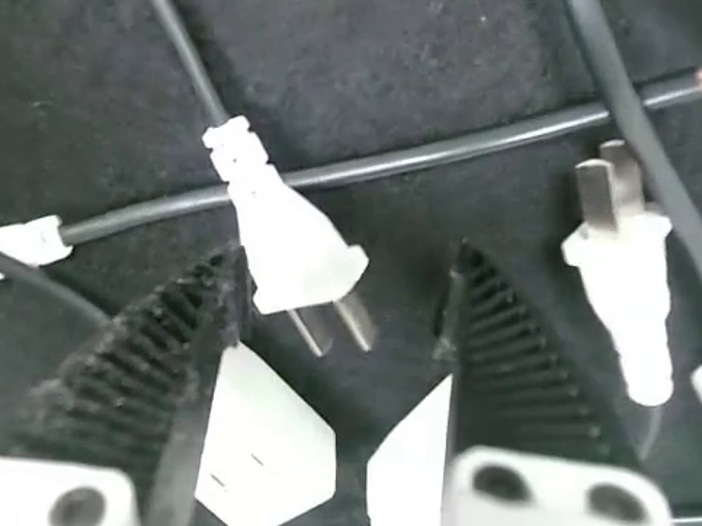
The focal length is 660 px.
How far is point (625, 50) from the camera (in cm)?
12.2
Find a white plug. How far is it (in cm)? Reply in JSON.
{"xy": [618, 246], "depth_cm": 12.2}
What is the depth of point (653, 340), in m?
0.130
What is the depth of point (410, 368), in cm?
15.8
